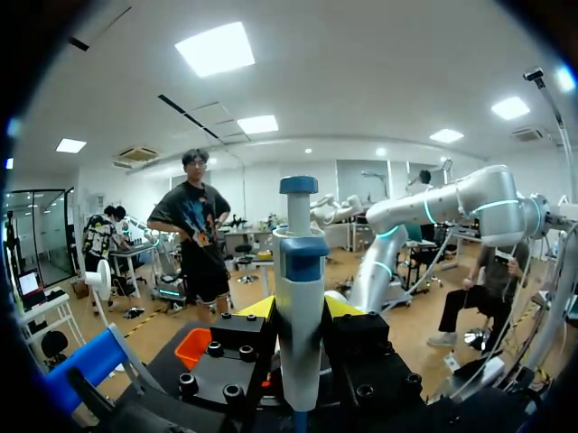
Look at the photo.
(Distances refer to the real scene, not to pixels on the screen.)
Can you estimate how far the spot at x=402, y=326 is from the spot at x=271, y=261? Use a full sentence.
The segment joining the spot at x=271, y=261 and the spot at x=402, y=326 has a length of 1.50 metres.
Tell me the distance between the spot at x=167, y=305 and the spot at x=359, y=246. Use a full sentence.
Between the spot at x=167, y=305 and the spot at x=359, y=246, the distance is 4.37 metres.
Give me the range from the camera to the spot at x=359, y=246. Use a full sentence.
From the look of it, the spot at x=359, y=246 is 4.73 metres from the camera.
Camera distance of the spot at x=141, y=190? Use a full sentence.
In camera coordinates, the spot at x=141, y=190 has a depth of 4.04 metres.
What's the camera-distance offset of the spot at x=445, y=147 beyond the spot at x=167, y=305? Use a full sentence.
The extra depth of the spot at x=445, y=147 over the spot at x=167, y=305 is 1.37 metres.
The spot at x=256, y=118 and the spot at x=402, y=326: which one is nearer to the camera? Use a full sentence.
Comparing the spot at x=256, y=118 with the spot at x=402, y=326, the nearer to the camera is the spot at x=402, y=326.
